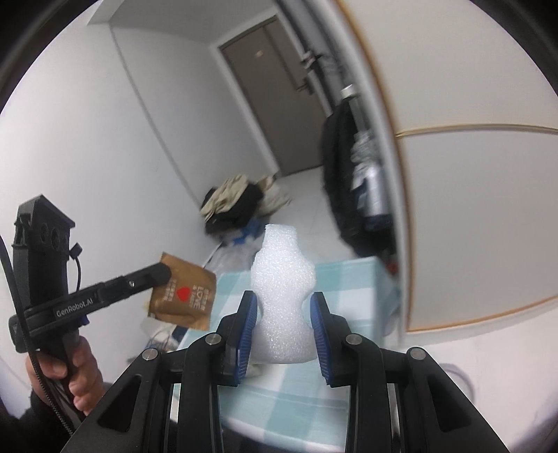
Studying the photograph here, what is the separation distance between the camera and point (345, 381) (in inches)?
2.49

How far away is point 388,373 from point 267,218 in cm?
182.8

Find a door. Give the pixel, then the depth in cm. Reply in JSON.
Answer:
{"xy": [276, 101], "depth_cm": 212.0}

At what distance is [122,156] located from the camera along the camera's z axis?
96.5cm

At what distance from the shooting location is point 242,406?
284mm

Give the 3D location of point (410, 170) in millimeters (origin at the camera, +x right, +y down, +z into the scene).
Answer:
(191, -108, 272)

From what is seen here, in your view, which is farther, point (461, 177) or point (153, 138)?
point (153, 138)

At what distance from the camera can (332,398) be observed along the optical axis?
248 millimetres

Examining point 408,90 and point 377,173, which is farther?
point 377,173

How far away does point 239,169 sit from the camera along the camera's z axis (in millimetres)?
2077

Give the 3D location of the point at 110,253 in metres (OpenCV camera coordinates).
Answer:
(-0.957, 0.065, 0.895)

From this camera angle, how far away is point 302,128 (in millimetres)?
2263

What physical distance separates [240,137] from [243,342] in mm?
2425

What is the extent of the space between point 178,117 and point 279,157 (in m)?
1.466

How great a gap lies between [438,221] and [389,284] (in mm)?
239

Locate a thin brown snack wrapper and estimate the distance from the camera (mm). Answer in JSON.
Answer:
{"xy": [183, 293], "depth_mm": 174}

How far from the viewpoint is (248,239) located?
1.634 meters

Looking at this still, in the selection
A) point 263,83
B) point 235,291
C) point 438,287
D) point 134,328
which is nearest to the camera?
point 438,287

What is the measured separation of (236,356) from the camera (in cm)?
7.2
